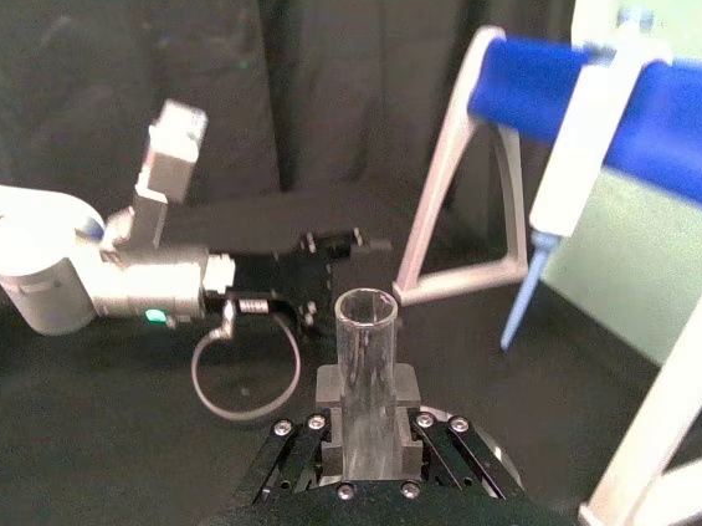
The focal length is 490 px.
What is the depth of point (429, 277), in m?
0.559
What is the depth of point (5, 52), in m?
0.623
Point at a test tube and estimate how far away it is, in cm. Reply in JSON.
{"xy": [367, 311], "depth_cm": 14.1}
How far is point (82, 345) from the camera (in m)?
0.486
